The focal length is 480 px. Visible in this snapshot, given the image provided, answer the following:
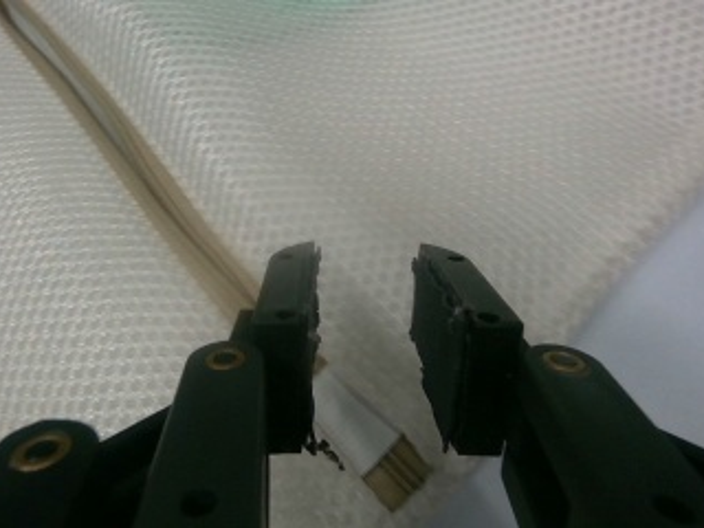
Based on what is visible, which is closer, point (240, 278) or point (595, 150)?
point (240, 278)

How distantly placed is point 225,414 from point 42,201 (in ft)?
0.426

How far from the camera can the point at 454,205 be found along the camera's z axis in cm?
14.6

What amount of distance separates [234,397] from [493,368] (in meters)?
0.042

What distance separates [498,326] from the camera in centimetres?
7.7

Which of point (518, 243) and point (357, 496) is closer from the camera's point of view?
point (357, 496)

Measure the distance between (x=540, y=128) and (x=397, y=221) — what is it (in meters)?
0.065

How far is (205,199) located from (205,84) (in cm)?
4.4

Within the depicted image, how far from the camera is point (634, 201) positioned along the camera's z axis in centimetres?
14.4

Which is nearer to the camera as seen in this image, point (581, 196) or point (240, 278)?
point (240, 278)

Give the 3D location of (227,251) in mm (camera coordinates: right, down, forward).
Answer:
(-36, -4, 136)

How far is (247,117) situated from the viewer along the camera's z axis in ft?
0.512

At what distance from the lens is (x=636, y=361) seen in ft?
0.421

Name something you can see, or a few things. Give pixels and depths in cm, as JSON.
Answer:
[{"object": "zipper strip", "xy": [183, 216], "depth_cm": 14.4}]

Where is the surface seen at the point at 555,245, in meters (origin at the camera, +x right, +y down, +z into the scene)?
(0.057, -0.005, 0.140)

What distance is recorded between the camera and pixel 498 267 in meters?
0.120

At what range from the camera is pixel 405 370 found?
0.346ft

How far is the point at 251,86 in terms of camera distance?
16.5 centimetres
